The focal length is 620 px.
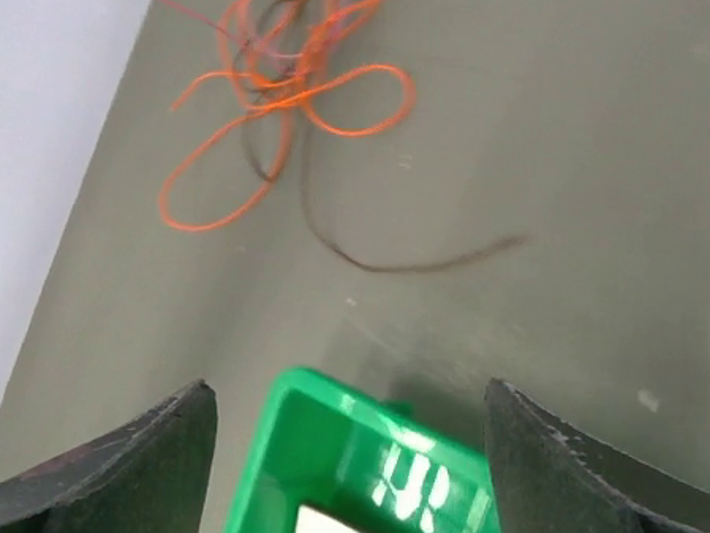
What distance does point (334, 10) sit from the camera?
0.425m

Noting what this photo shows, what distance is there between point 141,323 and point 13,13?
319 millimetres

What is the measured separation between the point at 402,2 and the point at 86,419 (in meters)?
0.397

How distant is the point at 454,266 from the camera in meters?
0.325

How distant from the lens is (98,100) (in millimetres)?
650

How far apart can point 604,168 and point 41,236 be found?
1.890 feet

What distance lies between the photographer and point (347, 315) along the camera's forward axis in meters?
0.361

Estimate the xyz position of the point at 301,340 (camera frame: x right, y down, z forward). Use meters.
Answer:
(-0.033, 0.046, 0.378)

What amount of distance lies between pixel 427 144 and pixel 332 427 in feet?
0.540

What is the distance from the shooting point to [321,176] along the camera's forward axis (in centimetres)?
39.8

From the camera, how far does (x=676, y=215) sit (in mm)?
264

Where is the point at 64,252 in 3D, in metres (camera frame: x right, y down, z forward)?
(-0.272, -0.013, 0.583)

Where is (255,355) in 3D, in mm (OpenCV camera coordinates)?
(-64, 58, 400)

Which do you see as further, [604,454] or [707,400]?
[707,400]

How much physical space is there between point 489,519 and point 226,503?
0.183 meters

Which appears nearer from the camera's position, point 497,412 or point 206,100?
point 497,412

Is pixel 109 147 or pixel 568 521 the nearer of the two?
pixel 568 521

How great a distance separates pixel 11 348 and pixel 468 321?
570mm

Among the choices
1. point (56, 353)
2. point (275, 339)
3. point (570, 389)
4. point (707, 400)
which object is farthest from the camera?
point (56, 353)

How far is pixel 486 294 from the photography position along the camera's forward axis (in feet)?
1.018

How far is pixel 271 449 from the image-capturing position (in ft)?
0.987

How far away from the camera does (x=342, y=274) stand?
1.215 feet

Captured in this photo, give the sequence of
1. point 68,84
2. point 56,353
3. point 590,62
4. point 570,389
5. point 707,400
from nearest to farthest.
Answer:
point 707,400 → point 570,389 → point 590,62 → point 56,353 → point 68,84
